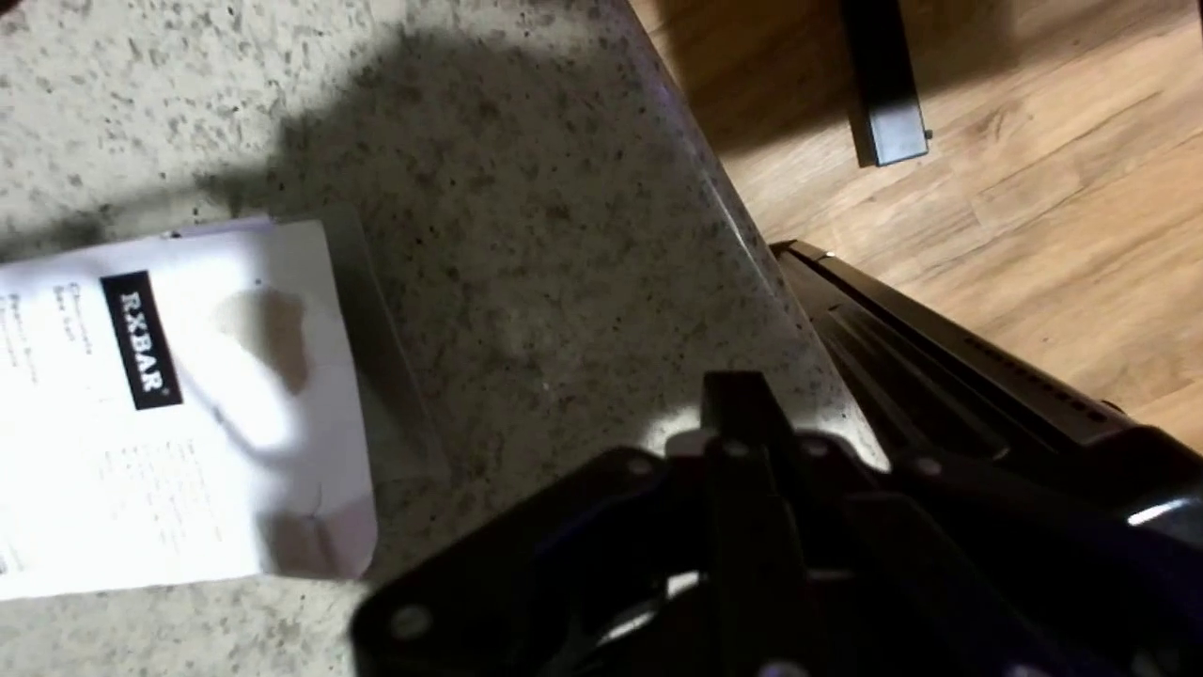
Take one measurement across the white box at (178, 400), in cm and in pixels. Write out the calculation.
True size ≈ 12.7 cm
Opposite edges: (168, 233), (190, 582)
Size in pixels = sqrt((190 - 168)^2 + (582 - 233)^2) = 350 px
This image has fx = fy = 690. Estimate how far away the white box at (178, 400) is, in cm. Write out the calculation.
Depth = focal length * true size / size in pixels = 690 * 12.7 / 350 = 25.0 cm
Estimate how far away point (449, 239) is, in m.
0.274
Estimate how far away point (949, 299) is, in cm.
110.7
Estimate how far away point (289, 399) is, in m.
0.229
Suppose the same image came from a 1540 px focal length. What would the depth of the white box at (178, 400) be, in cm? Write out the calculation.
Depth = focal length * true size / size in pixels = 1540 * 12.7 / 350 = 55.9 cm
